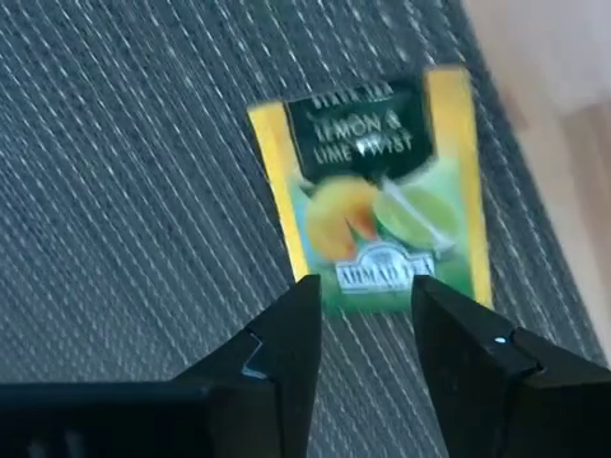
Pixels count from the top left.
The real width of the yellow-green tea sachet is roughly 6.4 centimetres.
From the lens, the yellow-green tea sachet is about 12.5 centimetres away.
